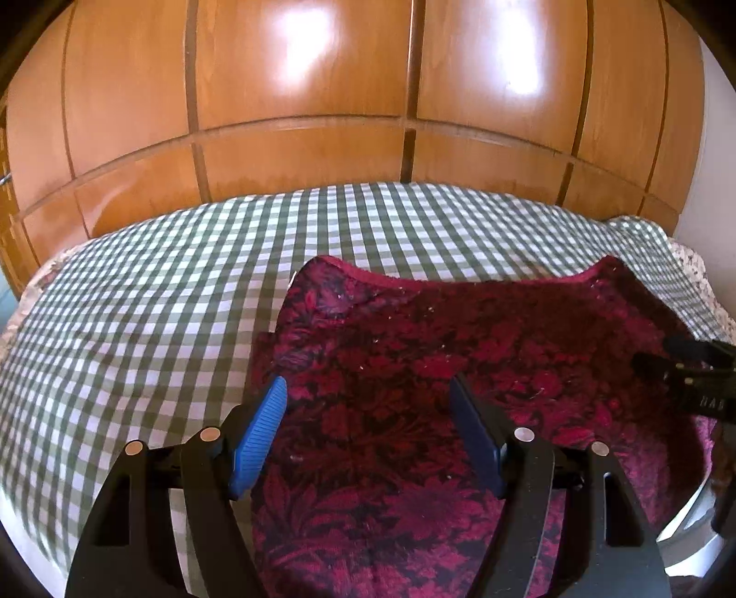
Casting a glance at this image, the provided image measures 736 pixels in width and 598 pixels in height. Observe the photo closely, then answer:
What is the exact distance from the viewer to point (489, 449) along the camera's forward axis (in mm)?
71

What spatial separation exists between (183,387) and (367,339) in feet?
0.506

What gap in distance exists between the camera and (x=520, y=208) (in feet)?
1.524

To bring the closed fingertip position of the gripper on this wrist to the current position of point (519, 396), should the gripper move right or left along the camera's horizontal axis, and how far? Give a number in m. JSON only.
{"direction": "right", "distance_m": 0.077}

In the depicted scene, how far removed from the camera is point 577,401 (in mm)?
115

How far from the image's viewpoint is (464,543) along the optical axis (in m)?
0.077

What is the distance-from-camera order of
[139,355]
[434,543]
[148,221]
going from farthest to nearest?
[148,221]
[139,355]
[434,543]

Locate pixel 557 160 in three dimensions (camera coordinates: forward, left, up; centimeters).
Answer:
(47.4, -42.9, 33.8)

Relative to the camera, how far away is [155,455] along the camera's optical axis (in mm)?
61

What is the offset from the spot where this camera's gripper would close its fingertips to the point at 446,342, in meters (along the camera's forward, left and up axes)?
(0.030, -0.046, 0.015)

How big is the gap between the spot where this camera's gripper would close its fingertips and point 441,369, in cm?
4.3

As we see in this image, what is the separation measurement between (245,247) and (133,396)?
23.3 centimetres

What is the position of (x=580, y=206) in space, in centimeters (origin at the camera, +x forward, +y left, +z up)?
(55.6, -55.6, 26.9)

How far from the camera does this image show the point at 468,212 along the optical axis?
1.409 ft

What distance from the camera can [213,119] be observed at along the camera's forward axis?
0.365 meters

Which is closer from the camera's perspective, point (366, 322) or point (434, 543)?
point (434, 543)

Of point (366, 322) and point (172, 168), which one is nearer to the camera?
point (366, 322)

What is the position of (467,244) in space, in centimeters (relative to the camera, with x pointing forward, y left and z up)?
(35.7, -13.2, 8.7)

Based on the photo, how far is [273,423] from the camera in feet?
0.321

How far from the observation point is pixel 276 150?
43.2 cm

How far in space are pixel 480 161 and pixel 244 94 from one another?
1.518 feet

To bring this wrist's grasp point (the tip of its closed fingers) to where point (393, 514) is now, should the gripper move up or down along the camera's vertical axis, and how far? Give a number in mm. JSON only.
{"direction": "down", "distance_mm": 45}

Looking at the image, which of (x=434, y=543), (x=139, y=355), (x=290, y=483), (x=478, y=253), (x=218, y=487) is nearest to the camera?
(x=218, y=487)

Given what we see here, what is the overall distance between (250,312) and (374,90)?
0.416m

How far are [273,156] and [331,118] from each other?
0.124 metres

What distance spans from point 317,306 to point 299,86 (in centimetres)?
42.1

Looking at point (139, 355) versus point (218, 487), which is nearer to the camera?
point (218, 487)
